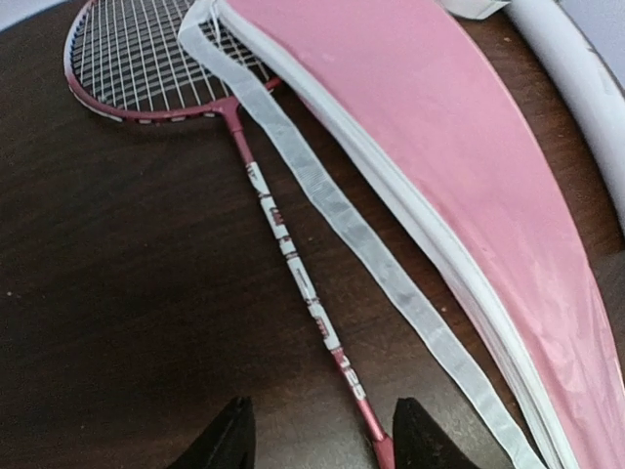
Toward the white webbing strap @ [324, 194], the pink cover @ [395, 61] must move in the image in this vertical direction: down.
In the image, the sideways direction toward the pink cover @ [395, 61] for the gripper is right.
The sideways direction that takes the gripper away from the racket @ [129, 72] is right.
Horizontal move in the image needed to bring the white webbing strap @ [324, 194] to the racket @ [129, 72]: left.
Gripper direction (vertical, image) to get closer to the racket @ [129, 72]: up.
